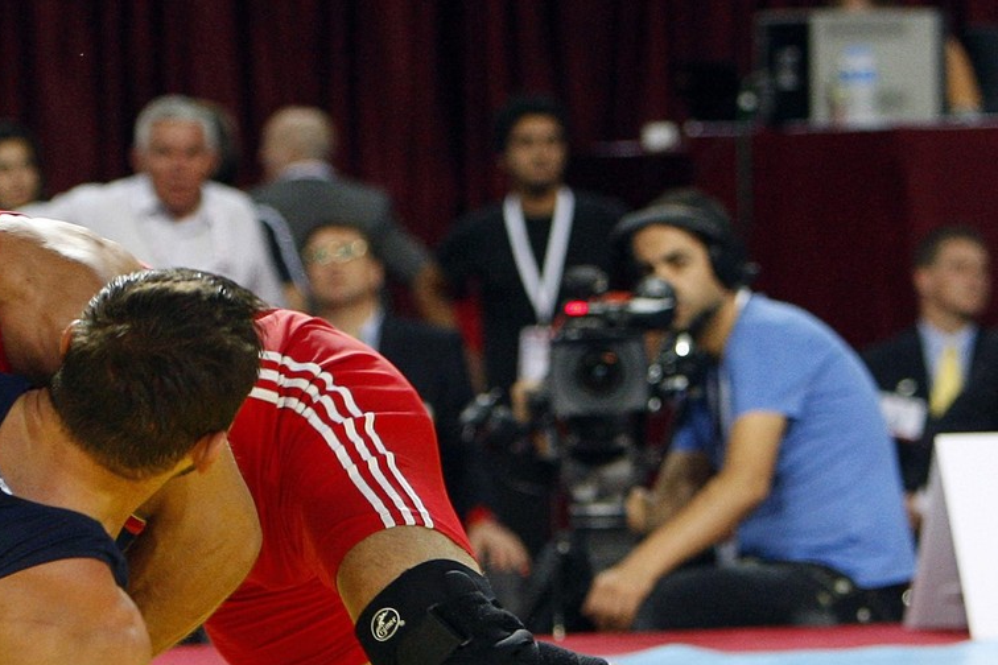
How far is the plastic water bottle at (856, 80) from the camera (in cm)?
1555.5
